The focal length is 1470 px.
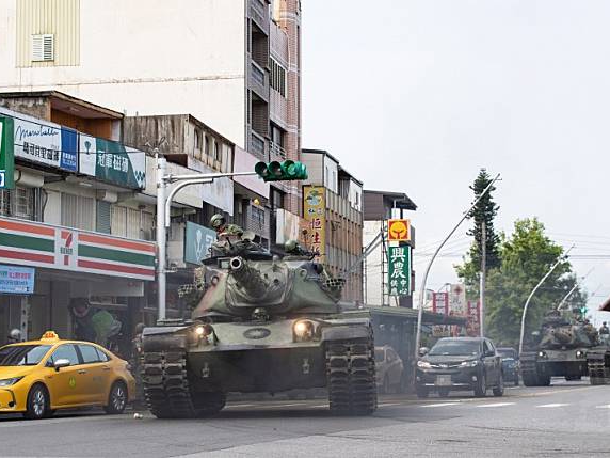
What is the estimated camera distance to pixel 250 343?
21429 mm

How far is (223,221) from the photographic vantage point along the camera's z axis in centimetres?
2332

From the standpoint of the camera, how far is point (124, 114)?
46.2 meters

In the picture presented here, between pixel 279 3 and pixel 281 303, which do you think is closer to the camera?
pixel 281 303

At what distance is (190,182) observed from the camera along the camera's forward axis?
106 ft

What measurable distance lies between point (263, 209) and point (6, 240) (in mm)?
26805

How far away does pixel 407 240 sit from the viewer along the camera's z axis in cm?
6959

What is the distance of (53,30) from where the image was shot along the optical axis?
5373 centimetres

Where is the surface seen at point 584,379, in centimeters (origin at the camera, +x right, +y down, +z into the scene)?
(1156, 621, 6060)

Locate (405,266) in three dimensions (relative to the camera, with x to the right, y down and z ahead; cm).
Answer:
(494, 183, 7203)

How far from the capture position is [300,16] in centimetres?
6475

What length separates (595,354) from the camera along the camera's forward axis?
1825 inches

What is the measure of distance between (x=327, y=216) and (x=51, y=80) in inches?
898

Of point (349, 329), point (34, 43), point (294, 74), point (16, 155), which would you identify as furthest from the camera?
point (294, 74)

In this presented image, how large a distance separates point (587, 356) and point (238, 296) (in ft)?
88.4

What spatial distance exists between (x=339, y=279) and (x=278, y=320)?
1895 mm

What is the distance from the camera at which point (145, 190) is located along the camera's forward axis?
136 feet

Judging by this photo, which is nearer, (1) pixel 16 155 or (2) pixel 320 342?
(2) pixel 320 342

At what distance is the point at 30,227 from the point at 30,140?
136 inches

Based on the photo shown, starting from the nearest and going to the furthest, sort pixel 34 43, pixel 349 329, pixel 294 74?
1. pixel 349 329
2. pixel 34 43
3. pixel 294 74

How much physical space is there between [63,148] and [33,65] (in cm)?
1813

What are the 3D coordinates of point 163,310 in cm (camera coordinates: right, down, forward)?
(-305, 175, 3176)

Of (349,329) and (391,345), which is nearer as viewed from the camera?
(349,329)
